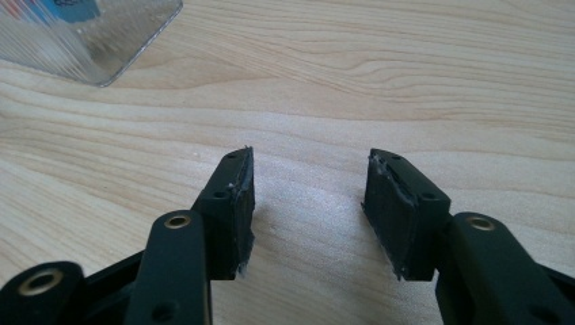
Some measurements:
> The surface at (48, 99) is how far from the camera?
About 15.4 cm.
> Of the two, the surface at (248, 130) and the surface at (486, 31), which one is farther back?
It's the surface at (486, 31).
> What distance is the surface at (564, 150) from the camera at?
Somewhere near 11.5 cm.
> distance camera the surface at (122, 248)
Around 11.0 cm.
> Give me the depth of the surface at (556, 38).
I'd say 14.6 cm.
